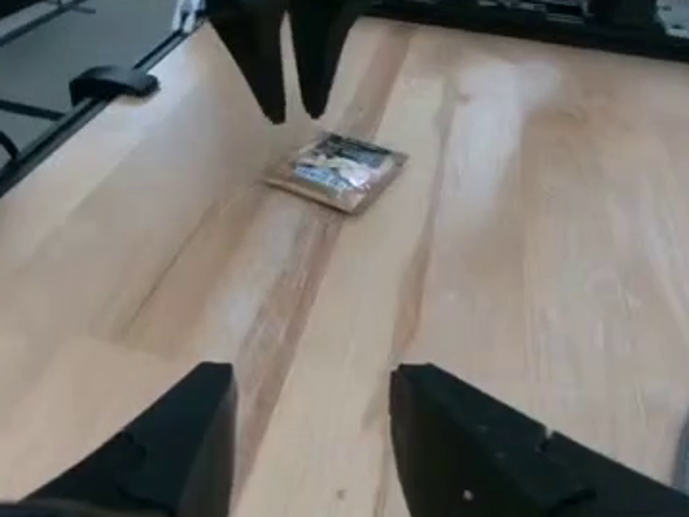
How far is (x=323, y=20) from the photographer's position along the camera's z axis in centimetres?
36.3

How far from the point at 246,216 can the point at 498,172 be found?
161 mm

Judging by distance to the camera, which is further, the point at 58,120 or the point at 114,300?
the point at 58,120

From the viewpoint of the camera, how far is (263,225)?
325 mm

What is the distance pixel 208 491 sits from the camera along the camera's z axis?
7.4 centimetres

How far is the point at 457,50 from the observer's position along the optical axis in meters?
0.544

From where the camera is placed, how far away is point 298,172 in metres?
0.367

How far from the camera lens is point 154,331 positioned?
0.840 feet

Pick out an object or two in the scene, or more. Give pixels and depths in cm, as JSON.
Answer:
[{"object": "beige packet", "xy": [340, 168], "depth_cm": 37.4}]

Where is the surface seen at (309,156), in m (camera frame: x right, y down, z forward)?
(-0.022, -0.061, 0.381)

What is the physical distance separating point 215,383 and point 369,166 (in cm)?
30.1

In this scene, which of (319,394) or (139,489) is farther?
(319,394)

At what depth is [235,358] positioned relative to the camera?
251mm

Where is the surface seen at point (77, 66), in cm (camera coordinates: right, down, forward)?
(-99.4, -71.7, 223.6)

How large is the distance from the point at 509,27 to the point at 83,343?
48.7cm

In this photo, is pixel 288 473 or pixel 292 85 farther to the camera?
pixel 292 85

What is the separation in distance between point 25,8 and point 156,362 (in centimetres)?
285.1

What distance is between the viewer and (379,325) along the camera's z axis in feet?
0.912
